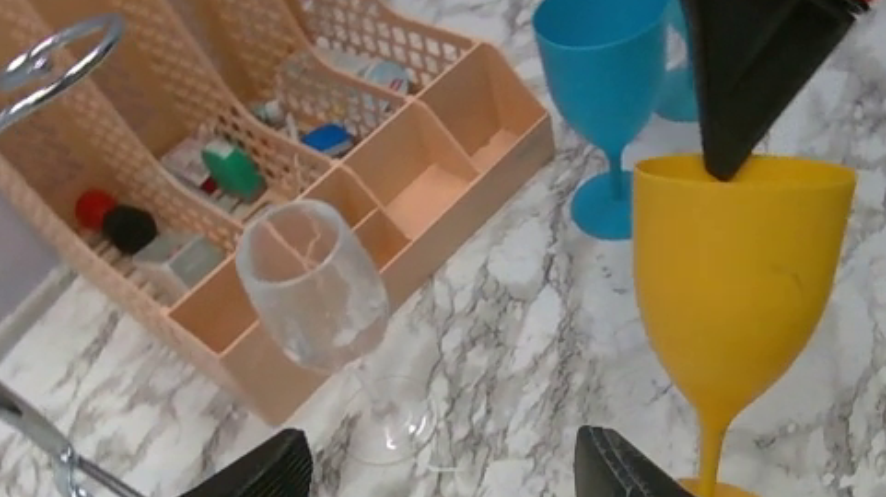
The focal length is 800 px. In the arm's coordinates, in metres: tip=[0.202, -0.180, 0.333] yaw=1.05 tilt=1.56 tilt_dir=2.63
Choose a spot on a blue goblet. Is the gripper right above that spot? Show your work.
Blue goblet: at (599, 23)
Going straight down, the gripper lands: below the image
Error right in the image ≈ 0.055 m
Error up in the image ≈ 0.415 m
Image right, in the arm's axes = (cos(yaw), sin(yaw)) = (cos(1.05), sin(1.05)) = (0.498, 0.867)
Image up, in the arm's axes = (-sin(yaw), cos(yaw)) = (-0.867, 0.498)
Move = error right × image right + error up × image up = 0.055 × (0.498, 0.867) + 0.415 × (-0.867, 0.498) = (-0.332, 0.254) m
Goal = tip + move = (0.202, -0.180) + (-0.332, 0.254) = (-0.130, 0.074) m
Distance to move = √((-0.332)² + 0.254²) = 0.418 m
Lined up (within 0.02 m)? 0.418 ≥ 0.02, so no
